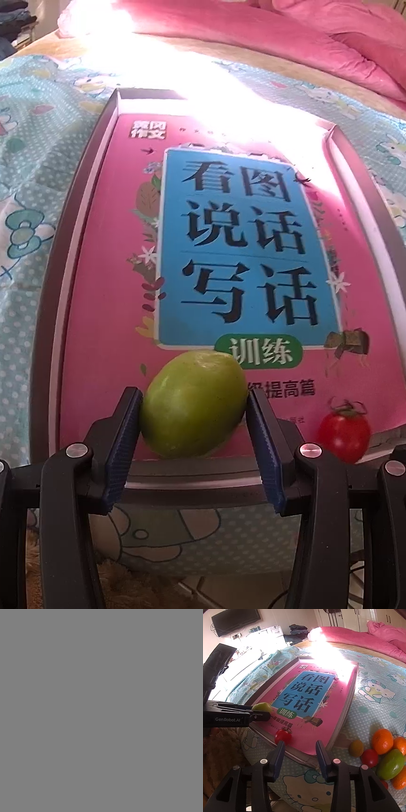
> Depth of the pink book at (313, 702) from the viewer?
The depth is 20.0 cm.
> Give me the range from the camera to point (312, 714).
18.2 cm from the camera.
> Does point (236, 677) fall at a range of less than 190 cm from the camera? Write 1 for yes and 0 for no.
1
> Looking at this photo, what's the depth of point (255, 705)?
Roughly 17.7 cm.
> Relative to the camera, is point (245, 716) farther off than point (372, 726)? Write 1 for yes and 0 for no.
0
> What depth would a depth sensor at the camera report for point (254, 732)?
The camera is 15.9 cm from point (254, 732).
